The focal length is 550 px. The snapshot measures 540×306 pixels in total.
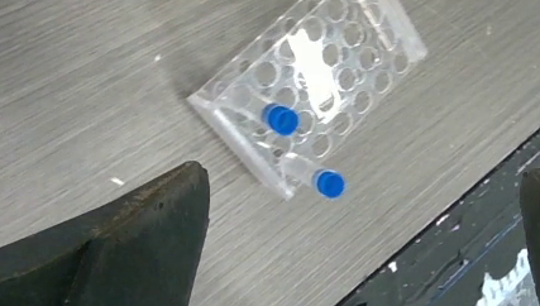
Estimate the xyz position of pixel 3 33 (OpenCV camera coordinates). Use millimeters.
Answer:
(-121, -56, 274)

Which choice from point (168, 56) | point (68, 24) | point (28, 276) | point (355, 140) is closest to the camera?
point (28, 276)

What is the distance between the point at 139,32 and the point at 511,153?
0.34 meters

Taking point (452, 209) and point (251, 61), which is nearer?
point (251, 61)

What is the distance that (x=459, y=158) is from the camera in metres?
0.43

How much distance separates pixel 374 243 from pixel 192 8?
0.22 metres

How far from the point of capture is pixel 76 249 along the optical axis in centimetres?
9.5

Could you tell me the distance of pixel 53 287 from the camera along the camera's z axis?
8.5 centimetres

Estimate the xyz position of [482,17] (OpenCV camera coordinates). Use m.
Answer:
(0.169, -0.108, 0.408)

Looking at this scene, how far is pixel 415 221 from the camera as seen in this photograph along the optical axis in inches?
16.75

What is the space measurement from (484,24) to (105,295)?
390 millimetres

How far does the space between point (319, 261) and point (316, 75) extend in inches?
5.54

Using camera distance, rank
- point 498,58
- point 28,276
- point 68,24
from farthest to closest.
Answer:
1. point 498,58
2. point 68,24
3. point 28,276

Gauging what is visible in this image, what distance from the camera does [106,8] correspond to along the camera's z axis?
0.29 metres

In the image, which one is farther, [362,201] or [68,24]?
[362,201]

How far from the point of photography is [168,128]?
0.32 m

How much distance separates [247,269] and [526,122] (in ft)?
0.92

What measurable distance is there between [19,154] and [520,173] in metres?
0.39

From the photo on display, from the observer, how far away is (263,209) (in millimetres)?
361

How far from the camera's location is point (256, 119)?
0.30 meters

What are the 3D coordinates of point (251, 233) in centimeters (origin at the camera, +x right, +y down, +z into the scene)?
(-1.0, 5.0, 36.0)

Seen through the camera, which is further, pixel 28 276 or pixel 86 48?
pixel 86 48

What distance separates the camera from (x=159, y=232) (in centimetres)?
12.2
